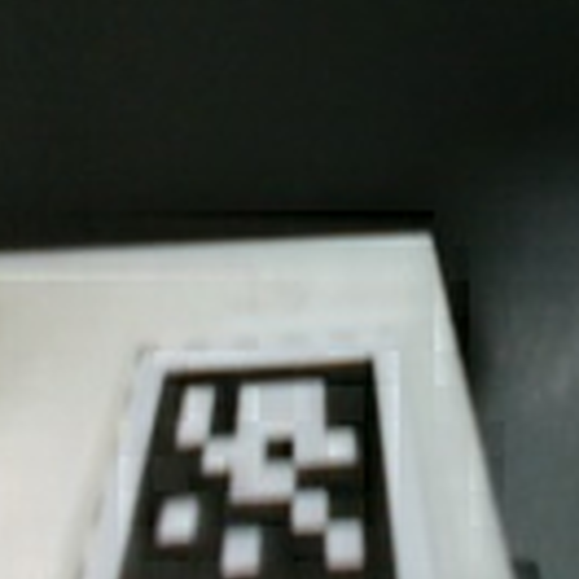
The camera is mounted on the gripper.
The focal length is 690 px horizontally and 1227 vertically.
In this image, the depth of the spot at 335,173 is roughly 8.1 centimeters.
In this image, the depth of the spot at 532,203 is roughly 8.1 centimeters.
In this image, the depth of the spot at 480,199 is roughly 8.1 centimeters.
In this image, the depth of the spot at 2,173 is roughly 8.4 centimeters.
